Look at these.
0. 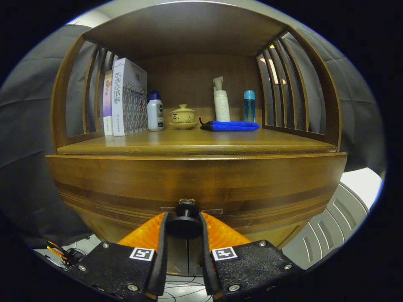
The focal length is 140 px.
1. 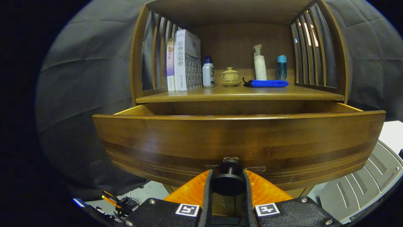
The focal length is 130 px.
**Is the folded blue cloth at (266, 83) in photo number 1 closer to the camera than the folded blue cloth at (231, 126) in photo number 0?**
No.

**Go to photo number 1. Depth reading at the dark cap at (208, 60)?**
0.458 m.

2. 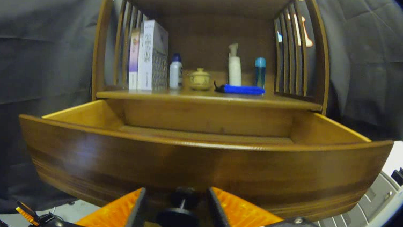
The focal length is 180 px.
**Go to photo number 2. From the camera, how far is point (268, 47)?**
0.637 m.

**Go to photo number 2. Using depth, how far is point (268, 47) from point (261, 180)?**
0.661 m.

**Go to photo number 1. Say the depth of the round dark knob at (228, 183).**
0.112 m.

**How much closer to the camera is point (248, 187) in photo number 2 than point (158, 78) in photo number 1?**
0.293 m.

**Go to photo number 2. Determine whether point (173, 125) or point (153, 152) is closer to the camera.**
Point (153, 152).

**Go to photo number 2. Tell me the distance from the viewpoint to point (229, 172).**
0.139 m.

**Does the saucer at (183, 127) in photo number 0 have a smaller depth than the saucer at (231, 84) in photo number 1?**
Yes.

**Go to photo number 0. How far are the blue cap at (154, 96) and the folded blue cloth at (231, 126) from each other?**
0.232 m.

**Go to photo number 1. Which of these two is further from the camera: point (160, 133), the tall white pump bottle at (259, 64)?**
The tall white pump bottle at (259, 64).

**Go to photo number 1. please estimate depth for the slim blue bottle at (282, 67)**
0.409 m.

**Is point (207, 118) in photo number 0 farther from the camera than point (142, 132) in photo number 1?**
Yes.

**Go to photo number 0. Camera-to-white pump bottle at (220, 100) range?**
0.394 m.

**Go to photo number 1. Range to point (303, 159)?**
0.125 m.

